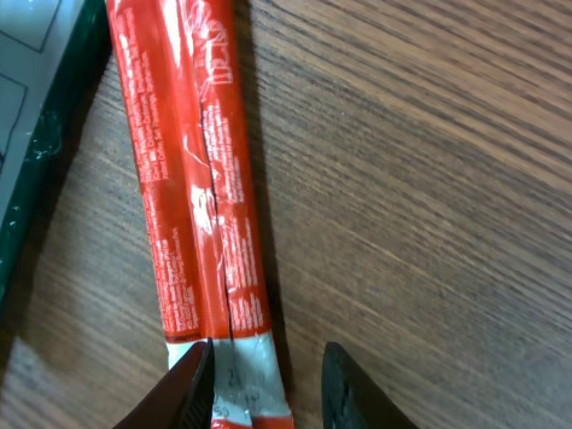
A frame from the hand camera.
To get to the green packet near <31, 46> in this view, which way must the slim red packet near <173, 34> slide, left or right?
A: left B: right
A: left
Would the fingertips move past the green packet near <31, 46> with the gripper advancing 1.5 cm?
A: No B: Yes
A: No
